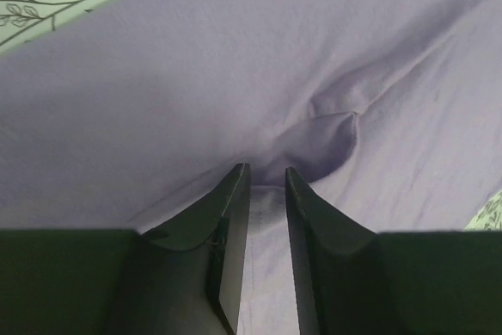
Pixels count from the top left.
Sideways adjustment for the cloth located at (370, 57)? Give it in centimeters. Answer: 5.4 cm right.
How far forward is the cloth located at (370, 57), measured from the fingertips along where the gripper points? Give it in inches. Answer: 2.4 in.
